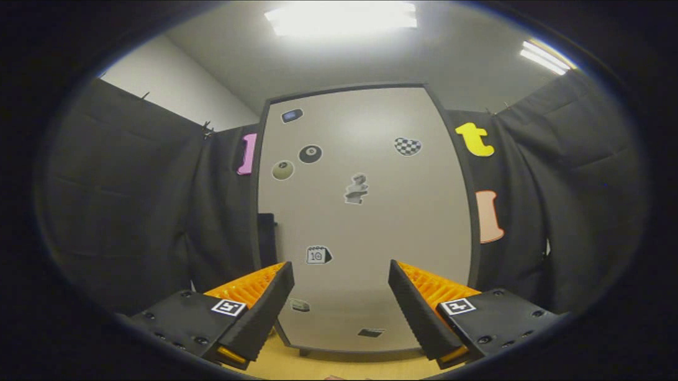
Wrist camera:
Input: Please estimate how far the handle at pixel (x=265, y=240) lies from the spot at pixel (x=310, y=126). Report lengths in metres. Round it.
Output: around 0.24 metres
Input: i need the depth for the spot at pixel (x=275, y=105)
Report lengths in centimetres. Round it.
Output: around 40 centimetres
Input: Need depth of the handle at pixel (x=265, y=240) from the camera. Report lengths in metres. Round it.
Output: around 0.30 metres
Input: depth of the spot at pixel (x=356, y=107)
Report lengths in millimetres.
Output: around 357 millimetres
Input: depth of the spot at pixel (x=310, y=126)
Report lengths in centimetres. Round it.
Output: around 36 centimetres
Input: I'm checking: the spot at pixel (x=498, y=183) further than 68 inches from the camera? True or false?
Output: false
